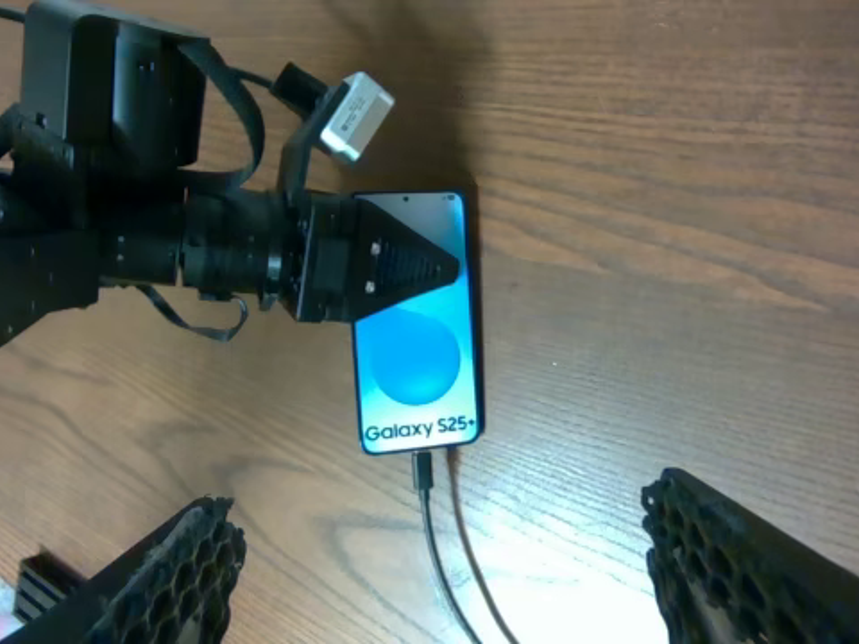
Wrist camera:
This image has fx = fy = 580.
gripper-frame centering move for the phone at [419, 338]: 0.002 metres to the left, then 0.090 metres down
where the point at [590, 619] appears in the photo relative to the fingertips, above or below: below
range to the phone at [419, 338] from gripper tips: 0.267 metres
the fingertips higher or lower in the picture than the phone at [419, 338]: lower
